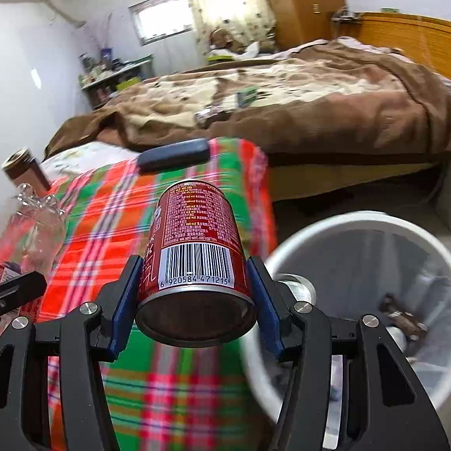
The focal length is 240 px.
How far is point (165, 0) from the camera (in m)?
1.96
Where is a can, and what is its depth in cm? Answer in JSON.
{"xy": [194, 300], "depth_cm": 8.8}
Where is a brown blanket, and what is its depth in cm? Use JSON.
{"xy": [333, 104], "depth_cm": 57.1}
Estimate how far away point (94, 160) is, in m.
0.78
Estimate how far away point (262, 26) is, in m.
2.01
